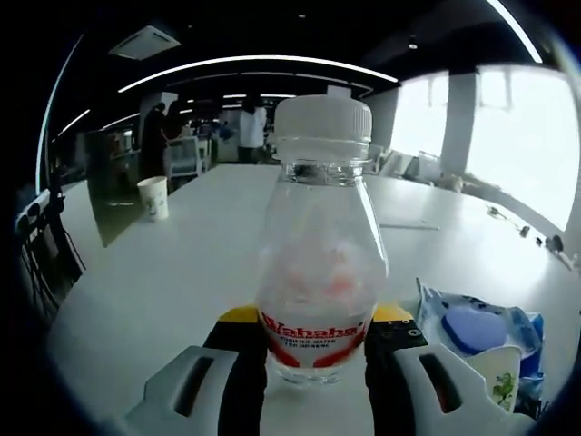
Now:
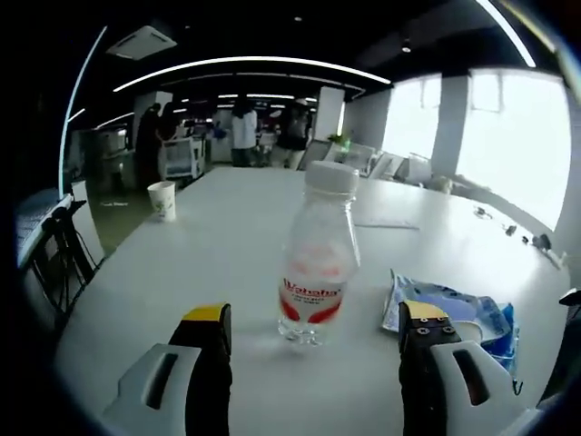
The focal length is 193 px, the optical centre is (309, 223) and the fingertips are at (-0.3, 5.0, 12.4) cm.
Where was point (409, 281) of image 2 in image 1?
[436, 293]
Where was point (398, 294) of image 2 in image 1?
[425, 311]
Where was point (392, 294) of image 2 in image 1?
[420, 311]
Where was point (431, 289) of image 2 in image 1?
[459, 300]
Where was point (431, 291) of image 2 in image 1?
[459, 303]
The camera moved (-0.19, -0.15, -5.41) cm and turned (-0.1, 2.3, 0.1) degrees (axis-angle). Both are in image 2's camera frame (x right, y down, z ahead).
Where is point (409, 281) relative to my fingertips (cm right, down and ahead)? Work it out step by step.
Same point in image 1: (436, 293)
Lens distortion: too large to triangulate
Depth ≈ 26.4 cm
Right of the camera ≈ 15.8 cm
Down from the camera ≈ 9.0 cm
Offset = (right, down, depth) − fingertips = (15.8, 9.0, 26.4) − (-0.3, 5.0, 12.4) = (16.1, 4.0, 14.0) cm
If I closed now, would that point be between the fingertips? no
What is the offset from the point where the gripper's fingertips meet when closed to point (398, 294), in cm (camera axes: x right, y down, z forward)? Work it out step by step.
Same point in image 1: (425, 311)
Lens distortion: too large to triangulate
Depth ≈ 24.1 cm
Right of the camera ≈ 12.6 cm
Down from the camera ≈ 10.1 cm
Offset = (right, down, depth) − fingertips = (12.6, 10.1, 24.1) − (-0.3, 5.0, 12.4) = (12.9, 5.1, 11.7) cm
If I closed now, would that point be between the fingertips? no
